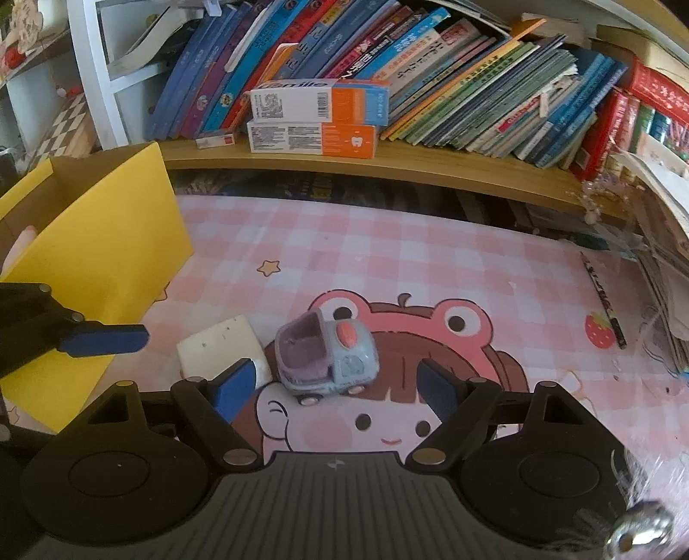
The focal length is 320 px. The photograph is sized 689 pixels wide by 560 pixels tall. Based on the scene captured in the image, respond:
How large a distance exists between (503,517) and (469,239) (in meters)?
0.292

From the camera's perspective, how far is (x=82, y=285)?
0.172 metres

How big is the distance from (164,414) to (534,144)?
0.436 meters

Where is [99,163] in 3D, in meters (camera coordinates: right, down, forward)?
(-0.232, -0.122, 0.237)

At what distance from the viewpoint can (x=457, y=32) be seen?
0.822 ft

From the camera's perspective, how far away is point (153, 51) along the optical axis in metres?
0.266

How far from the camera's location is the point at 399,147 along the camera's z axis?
0.344 metres

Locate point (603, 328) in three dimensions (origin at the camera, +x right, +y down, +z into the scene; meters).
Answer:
(0.243, 0.037, 0.214)

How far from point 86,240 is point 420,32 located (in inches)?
14.08

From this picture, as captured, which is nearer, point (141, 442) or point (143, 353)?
point (141, 442)

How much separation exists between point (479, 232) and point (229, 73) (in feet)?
1.152

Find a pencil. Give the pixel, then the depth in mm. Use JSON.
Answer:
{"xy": [603, 299], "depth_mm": 232}

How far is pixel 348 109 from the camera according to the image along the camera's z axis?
28.9cm

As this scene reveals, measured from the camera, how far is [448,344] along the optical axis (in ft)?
0.712

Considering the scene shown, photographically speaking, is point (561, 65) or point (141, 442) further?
point (561, 65)

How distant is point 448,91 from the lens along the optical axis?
0.953 feet

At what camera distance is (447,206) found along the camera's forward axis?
45.6 centimetres

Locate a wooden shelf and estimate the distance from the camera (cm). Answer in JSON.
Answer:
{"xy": [387, 168], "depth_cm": 31.7}

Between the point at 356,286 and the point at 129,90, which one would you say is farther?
the point at 129,90
